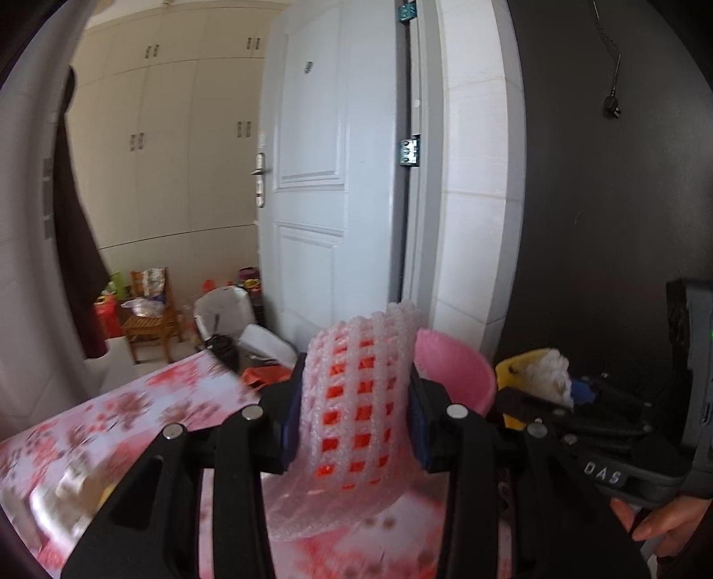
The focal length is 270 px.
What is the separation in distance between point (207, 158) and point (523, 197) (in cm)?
198.3

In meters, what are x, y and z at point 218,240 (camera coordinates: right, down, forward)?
(-1.034, -0.398, 1.862)

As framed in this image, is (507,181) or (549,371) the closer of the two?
(549,371)

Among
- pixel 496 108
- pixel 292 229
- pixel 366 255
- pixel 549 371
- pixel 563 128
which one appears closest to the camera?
pixel 549 371

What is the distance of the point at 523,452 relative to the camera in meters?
0.06

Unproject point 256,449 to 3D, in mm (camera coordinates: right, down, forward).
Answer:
(-29, 46, 68)

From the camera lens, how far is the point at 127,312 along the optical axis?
1.31 meters

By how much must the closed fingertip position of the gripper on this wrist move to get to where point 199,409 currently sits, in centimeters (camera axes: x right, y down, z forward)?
(-22.8, 13.6, 19.9)

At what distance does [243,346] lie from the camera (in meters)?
1.09

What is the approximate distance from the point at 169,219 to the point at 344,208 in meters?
1.51

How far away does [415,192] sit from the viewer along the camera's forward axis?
2.326 feet

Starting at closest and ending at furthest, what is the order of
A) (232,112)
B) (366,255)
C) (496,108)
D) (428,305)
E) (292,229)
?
(496,108), (428,305), (366,255), (292,229), (232,112)

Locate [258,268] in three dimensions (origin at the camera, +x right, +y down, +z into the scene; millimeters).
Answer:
(-763, -194, 2061)

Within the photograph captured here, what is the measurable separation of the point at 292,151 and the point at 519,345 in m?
1.11

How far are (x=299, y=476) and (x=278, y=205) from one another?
1295 millimetres

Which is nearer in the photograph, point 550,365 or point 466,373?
point 550,365

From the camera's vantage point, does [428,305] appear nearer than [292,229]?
Yes

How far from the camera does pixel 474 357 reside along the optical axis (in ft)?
1.23

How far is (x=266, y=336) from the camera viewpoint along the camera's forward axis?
47.49 inches

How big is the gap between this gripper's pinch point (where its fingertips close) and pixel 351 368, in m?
0.03

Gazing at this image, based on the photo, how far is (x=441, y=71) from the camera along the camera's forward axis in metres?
0.54

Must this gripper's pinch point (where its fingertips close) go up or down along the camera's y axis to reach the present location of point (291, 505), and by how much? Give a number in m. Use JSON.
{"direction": "down", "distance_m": 0.048}

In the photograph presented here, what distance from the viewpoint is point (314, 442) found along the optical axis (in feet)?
0.28

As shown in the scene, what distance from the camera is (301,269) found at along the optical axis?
3.910 ft

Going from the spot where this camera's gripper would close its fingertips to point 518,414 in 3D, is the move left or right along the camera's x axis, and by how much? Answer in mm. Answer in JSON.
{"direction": "right", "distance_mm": 100}

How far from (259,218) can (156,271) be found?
0.76 m

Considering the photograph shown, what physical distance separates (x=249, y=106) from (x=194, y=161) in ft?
1.91
